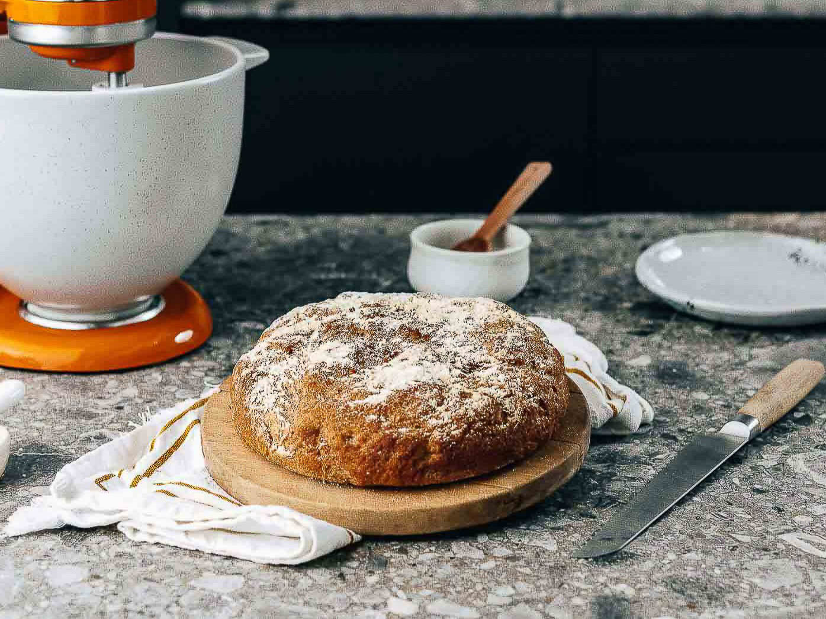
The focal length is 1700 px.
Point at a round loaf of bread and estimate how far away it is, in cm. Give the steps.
Pixel: (399, 389)
Opposite edges: (230, 396), (565, 384)
Size in the image = sqrt((565 - 230)**2 + (396 - 384)**2) = 335 px
True size ~ 22.5 cm
Depth = focal length * true size / size in the image = 1700 * 22.5 / 335 = 114.2 cm
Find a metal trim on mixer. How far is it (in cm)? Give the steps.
Pixel: (83, 34)
Opposite edges: (8, 34), (154, 32)
Size in the image = sqrt((154 - 8)**2 + (34 - 32)**2) = 146 px
True size ~ 10.6 cm
Depth = focal length * true size / size in the image = 1700 * 10.6 / 146 = 123.4 cm
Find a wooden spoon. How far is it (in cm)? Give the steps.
Pixel: (506, 207)
Opposite edges: (468, 251), (547, 162)
Size in the image = sqrt((547 - 468)**2 + (251 - 162)**2) = 119 px
True size ~ 10.6 cm
Depth = focal length * true size / size in the image = 1700 * 10.6 / 119 = 151.4 cm
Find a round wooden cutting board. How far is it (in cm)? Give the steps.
Pixel: (395, 501)
Opposite edges: (214, 478), (564, 481)
Size in the image = sqrt((564 - 214)**2 + (481 - 478)**2) = 350 px
True size ~ 22.9 cm
Depth = focal length * true size / size in the image = 1700 * 22.9 / 350 = 111.2 cm
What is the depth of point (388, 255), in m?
1.605
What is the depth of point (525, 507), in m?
1.116
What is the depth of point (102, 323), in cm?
136.1
